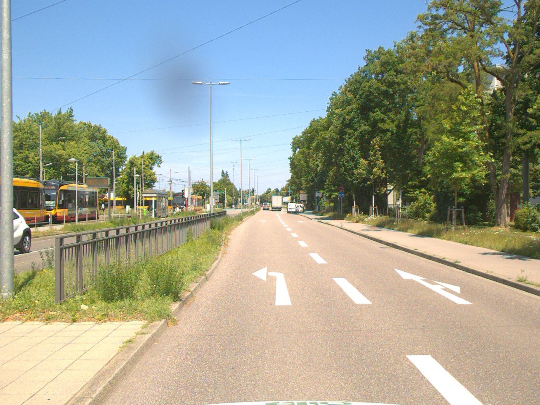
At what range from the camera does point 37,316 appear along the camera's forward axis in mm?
6856

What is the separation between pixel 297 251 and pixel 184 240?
3793mm

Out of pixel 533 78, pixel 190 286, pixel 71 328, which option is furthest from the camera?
pixel 533 78

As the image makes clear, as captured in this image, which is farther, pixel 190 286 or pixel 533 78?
pixel 533 78

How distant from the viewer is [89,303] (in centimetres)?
738

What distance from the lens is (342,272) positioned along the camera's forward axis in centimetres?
1246

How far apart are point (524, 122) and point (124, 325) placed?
29.2m

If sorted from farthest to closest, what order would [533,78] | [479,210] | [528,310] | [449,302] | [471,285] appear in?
[479,210] > [533,78] > [471,285] > [449,302] > [528,310]

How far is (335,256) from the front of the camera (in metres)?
16.5

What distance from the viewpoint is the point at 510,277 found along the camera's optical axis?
35.9 ft

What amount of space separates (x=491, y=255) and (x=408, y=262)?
93.2 inches

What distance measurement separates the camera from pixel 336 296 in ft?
30.6

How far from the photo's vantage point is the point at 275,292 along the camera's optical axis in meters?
9.63

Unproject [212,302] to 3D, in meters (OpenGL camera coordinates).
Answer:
(-0.90, -1.50, -8.59)

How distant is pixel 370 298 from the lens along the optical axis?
29.5ft

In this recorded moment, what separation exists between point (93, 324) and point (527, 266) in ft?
33.5

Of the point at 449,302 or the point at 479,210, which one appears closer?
the point at 449,302

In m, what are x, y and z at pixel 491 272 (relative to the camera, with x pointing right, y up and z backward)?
(4.87, -1.46, -11.90)

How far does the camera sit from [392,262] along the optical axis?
14.9 metres

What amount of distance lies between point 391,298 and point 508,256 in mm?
7438

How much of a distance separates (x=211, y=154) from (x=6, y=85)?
86.3 feet

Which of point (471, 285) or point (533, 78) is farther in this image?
point (533, 78)

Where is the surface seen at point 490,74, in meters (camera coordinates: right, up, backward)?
(11.10, 6.12, -27.15)
